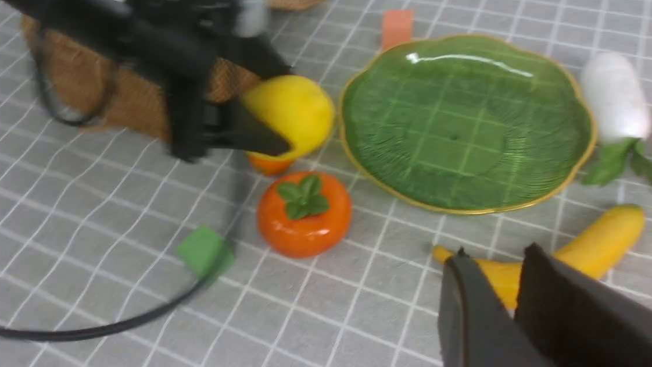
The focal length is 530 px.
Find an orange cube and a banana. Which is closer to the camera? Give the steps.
Orange cube: at (397, 27), depth ~ 64.4 cm
Banana: at (594, 242), depth ~ 43.7 cm
Compare the depths: 43.7 < 64.4
Closer to the camera: banana
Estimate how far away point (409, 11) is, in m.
0.658
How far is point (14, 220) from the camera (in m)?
0.570
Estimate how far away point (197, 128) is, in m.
0.326
